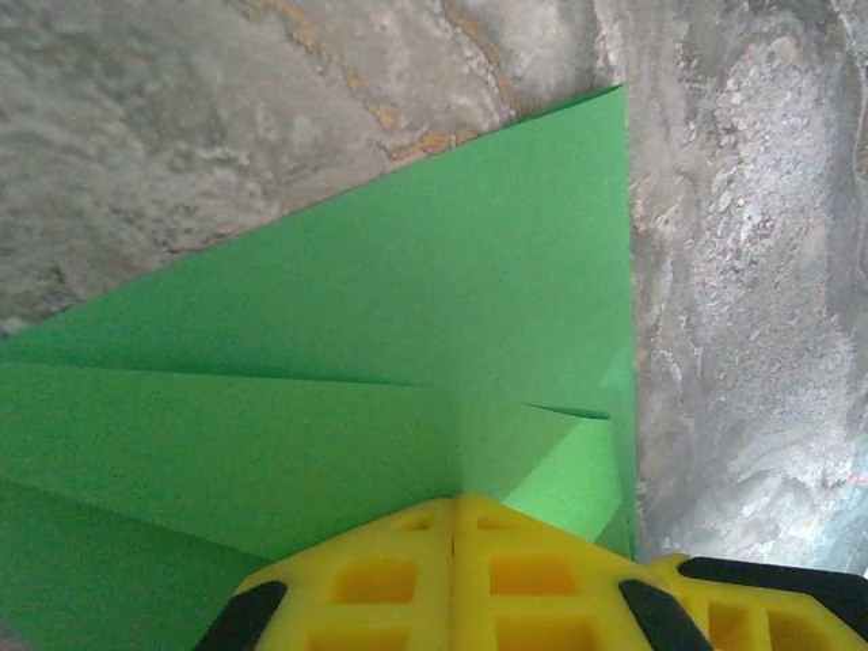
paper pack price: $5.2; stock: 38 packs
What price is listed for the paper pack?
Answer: The paper pack is listed at $5.2.
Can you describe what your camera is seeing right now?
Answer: Yellow gripper fingers are over overlapping pieces of green paper-like material on a grey, marbled surface with orange-brown veins.
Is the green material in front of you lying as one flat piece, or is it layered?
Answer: Layered
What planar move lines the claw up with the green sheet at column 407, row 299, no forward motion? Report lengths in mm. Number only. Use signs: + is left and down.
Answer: 6, -45
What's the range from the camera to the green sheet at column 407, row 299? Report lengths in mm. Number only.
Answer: 69
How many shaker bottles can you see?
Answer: None
